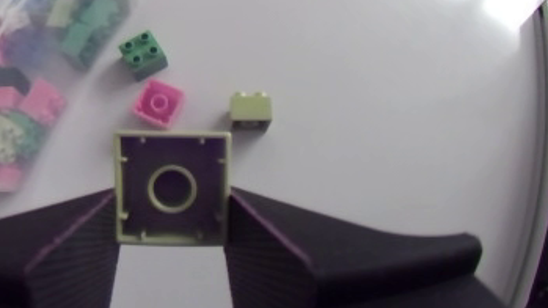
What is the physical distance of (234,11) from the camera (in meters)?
0.316

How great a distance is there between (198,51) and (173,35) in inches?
1.14

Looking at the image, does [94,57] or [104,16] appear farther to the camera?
[94,57]

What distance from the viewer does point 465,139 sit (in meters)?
0.330

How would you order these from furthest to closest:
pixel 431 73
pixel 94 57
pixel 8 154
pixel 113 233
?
pixel 431 73 > pixel 94 57 > pixel 8 154 > pixel 113 233

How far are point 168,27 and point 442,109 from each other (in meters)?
0.280

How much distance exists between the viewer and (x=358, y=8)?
34.2 cm

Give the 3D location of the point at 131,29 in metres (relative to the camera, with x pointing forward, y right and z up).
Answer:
(0.296, -0.130, 0.116)

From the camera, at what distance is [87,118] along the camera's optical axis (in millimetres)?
270

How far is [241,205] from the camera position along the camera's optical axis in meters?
0.086

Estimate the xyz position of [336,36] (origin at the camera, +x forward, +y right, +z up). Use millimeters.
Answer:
(329, 65, 109)

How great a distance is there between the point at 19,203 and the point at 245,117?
20.4 cm

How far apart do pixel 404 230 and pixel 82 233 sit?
0.940 feet

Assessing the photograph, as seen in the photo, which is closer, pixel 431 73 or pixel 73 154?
pixel 73 154

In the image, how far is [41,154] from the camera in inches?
10.00

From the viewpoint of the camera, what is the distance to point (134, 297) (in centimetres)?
24.7

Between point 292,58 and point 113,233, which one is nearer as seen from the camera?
point 113,233

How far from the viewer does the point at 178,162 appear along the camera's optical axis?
0.091 metres

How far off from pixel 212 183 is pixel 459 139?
313 mm

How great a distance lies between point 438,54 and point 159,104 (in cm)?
29.2

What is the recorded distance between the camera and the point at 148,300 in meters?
0.249

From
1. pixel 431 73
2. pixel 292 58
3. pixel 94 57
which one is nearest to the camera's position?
pixel 94 57

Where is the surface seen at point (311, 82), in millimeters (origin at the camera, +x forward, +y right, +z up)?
(312, 35, 62)
